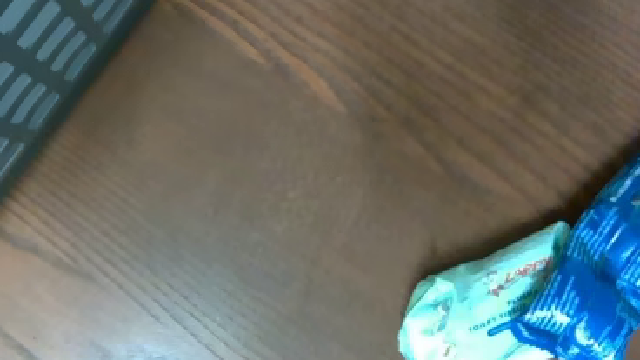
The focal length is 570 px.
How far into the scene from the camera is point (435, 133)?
0.381 meters

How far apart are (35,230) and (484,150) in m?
0.302

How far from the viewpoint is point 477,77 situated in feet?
1.267

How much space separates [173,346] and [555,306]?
0.758 feet

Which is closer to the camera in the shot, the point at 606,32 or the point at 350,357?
the point at 350,357

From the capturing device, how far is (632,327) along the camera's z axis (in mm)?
319

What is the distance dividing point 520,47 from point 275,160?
17.7cm

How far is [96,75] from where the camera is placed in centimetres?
37.5

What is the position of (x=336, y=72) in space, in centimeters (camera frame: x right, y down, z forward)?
(1.0, -7.1, 38.3)

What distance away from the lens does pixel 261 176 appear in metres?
0.372

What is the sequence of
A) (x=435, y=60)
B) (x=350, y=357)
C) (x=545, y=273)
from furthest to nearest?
(x=435, y=60)
(x=350, y=357)
(x=545, y=273)

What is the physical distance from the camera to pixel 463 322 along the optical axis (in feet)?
1.093

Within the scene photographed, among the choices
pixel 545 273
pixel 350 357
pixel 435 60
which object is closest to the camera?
pixel 545 273

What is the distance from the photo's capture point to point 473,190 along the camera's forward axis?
1.238ft

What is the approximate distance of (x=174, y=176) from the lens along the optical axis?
1.214 feet

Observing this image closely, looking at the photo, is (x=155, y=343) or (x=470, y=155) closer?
(x=155, y=343)

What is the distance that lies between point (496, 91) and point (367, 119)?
0.086 metres

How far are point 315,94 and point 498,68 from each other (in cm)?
12.1

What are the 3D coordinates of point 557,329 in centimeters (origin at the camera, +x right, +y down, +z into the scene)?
(12.9, 8.2, 31.7)

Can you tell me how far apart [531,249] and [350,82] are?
0.504 feet

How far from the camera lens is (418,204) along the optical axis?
0.375 metres

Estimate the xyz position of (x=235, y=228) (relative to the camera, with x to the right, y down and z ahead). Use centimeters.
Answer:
(-5.6, 3.2, 36.8)
